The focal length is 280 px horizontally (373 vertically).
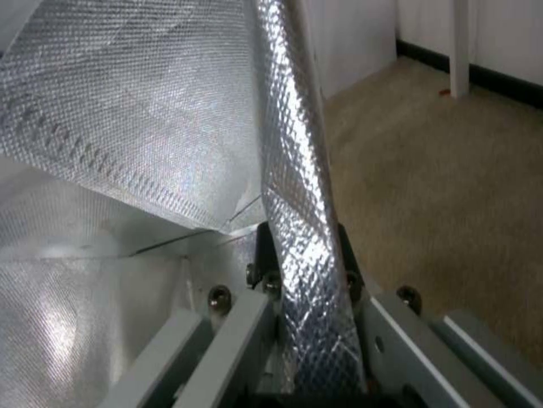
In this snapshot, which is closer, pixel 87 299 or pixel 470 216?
pixel 87 299

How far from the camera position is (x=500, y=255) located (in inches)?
22.41

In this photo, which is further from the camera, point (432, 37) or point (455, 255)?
point (432, 37)

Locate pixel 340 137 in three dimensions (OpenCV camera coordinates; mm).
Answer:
(273, -202, 1107)

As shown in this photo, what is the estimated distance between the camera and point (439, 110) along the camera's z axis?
0.961m

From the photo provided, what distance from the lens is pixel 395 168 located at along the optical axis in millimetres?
869

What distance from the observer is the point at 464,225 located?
0.645 m

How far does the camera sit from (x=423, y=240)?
2.160 ft

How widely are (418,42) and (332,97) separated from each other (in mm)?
411

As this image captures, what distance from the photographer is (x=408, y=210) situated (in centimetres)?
74.0

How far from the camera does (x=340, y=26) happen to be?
1251 mm

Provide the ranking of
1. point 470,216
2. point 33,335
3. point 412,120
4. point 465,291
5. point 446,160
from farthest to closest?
point 412,120 → point 446,160 → point 470,216 → point 465,291 → point 33,335

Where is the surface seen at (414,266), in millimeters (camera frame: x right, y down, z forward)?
(321, 105, 622)

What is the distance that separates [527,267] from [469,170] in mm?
268

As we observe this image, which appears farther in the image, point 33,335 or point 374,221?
point 374,221

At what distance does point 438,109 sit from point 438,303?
0.631 metres

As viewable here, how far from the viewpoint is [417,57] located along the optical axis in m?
1.245

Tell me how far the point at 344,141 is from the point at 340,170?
0.498 feet

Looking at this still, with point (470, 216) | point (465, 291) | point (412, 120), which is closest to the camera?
point (465, 291)

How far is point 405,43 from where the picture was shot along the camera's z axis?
1.302 metres

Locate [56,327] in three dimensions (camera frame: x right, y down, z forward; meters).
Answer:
(-0.158, 0.067, 0.198)

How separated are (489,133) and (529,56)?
0.600 ft

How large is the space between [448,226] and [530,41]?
488 millimetres
